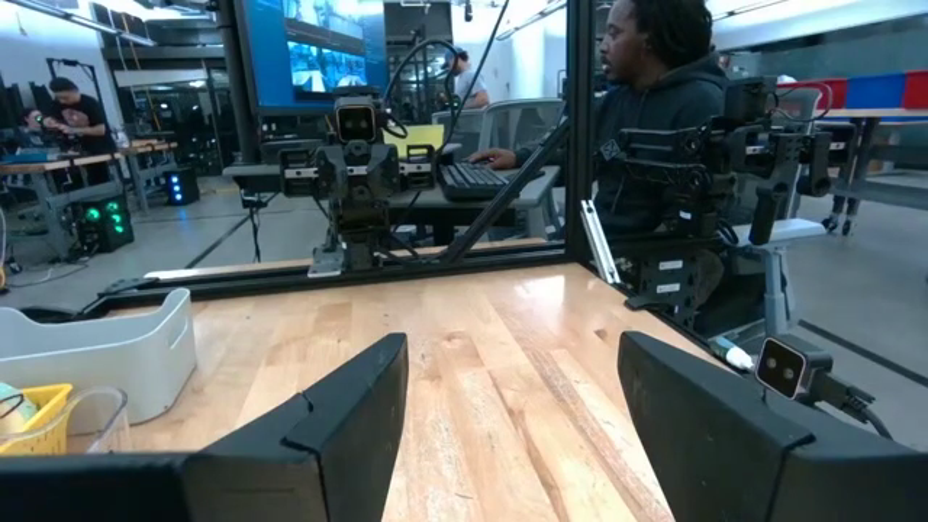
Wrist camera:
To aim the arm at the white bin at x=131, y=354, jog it 12 inches left and 6 inches down.
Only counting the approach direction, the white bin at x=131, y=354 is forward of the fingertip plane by 10 inches.
